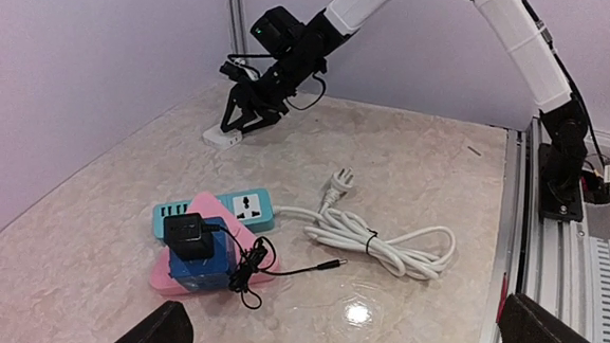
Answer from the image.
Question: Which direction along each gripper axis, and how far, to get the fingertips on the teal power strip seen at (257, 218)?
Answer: Left 10.3 cm, down 20.4 cm and forward 30.1 cm.

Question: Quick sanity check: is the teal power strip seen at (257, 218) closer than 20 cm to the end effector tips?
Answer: No.

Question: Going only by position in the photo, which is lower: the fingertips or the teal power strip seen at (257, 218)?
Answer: The fingertips.

